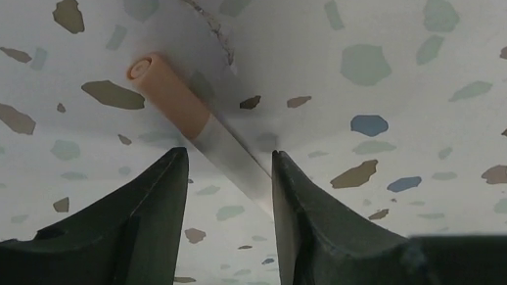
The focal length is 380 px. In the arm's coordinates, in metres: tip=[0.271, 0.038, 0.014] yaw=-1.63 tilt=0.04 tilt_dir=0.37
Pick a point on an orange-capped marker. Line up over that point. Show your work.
Orange-capped marker: at (170, 94)
Going straight down, the gripper lands at: (228, 155)
Error right in the image ≈ -0.017 m
Error up in the image ≈ 0.036 m
Image right, in the arm's axes = (cos(yaw), sin(yaw)) = (cos(-1.63), sin(-1.63)) = (-0.059, -0.998)
Image up, in the arm's axes = (-sin(yaw), cos(yaw)) = (0.998, -0.059)
Move = error right × image right + error up × image up = -0.017 × (-0.059, -0.998) + 0.036 × (0.998, -0.059) = (0.037, 0.015) m
Goal = tip + move = (0.271, 0.038) + (0.037, 0.015) = (0.308, 0.053) m
Length of the move = √(0.037² + 0.015²) = 0.040 m
Lined up to begin with (within 0.02 m)? 0.040 ≥ 0.02, so no
